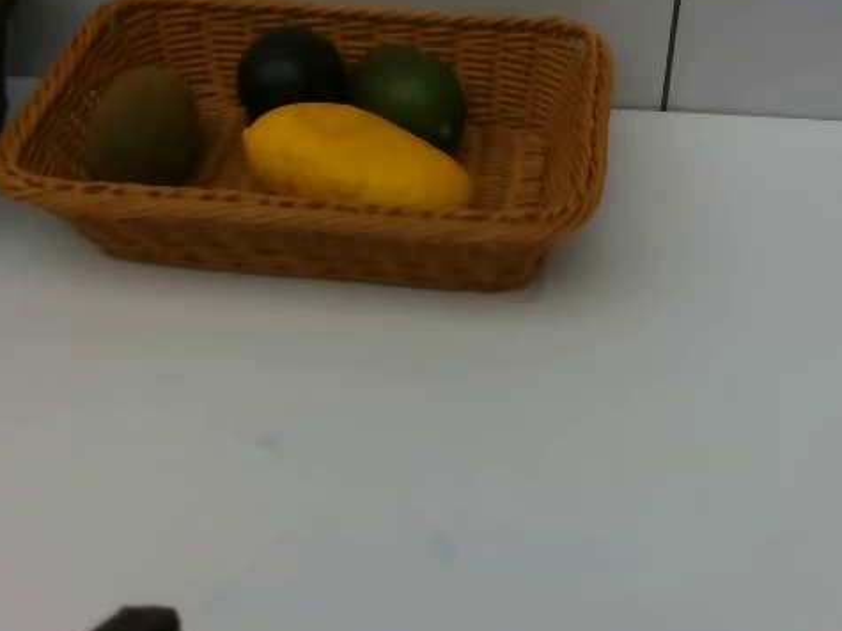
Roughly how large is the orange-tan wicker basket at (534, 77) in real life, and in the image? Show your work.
True size ≈ 29.7 cm
Edges: (14, 119), (606, 160)
Size in pixels = √((606 − 14)² + (160 − 119)²) = 593 px
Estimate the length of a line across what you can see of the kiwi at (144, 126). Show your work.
True size ≈ 5.4 cm
Edges: (91, 126), (197, 126)
Size in pixels = 197 − 91 = 106 px
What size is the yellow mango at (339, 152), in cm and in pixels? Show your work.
True size ≈ 11.0 cm
Edges: (246, 143), (459, 164)
Size in pixels = √((459 − 246)² + (164 − 143)²) = 214 px
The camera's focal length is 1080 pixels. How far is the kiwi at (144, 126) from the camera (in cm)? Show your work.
Distance from the camera = focal length × true size ÷ size in pixels = 1080 × 5.4 ÷ 106 = 55.0 cm
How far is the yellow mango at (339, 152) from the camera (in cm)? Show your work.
Distance from the camera = focal length × true size ÷ size in pixels = 1080 × 11.0 ÷ 214 = 55.5 cm
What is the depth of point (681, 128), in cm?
67.6
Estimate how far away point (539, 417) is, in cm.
50.6
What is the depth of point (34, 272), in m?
0.56
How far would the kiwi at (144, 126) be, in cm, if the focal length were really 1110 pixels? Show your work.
Distance from the camera = focal length × true size ÷ size in pixels = 1110 × 5.4 ÷ 106 = 56.5 cm
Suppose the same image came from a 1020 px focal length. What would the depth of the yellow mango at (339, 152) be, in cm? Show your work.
Distance from the camera = focal length × true size ÷ size in pixels = 1020 × 11.0 ÷ 214 = 52.4 cm
